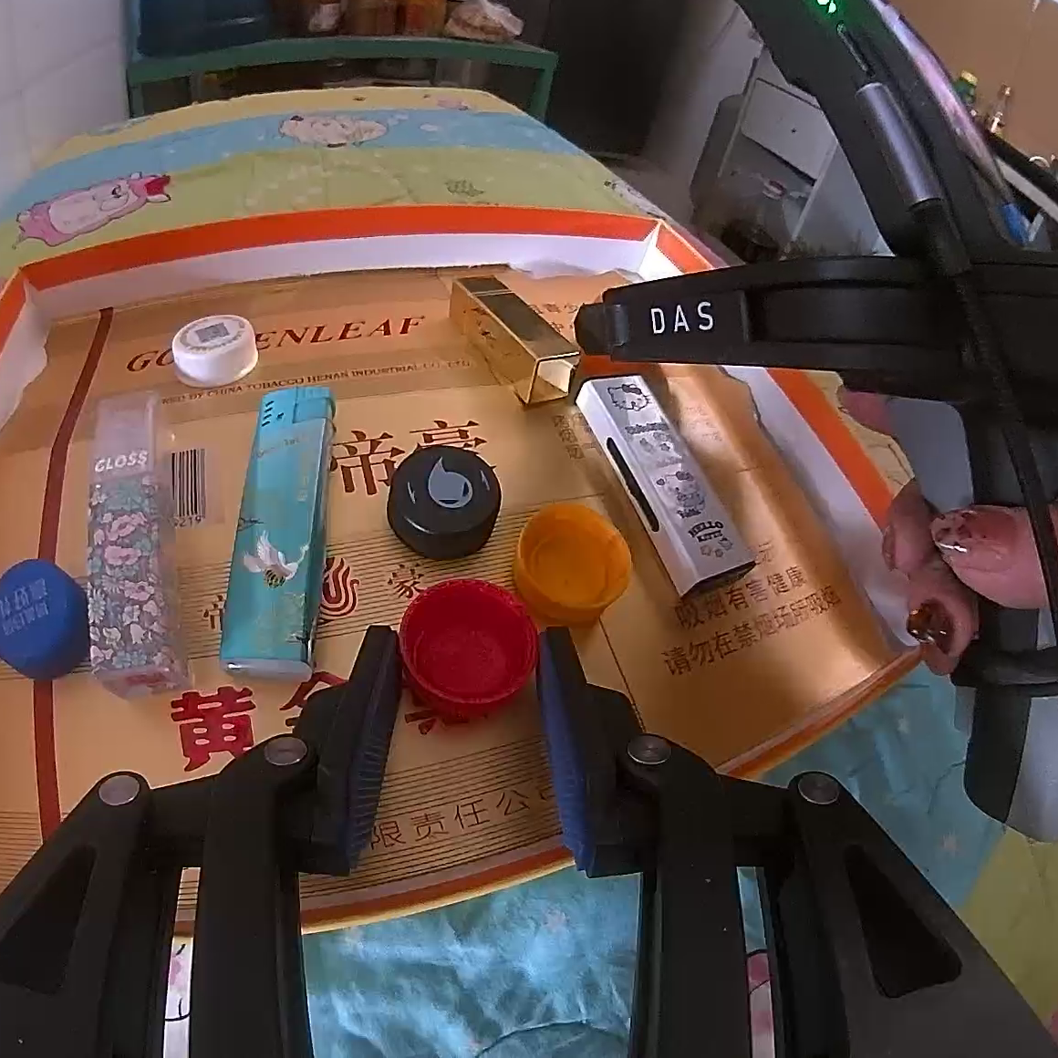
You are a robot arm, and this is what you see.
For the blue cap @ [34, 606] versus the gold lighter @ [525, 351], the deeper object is the gold lighter.
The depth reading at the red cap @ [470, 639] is 0.13 m.
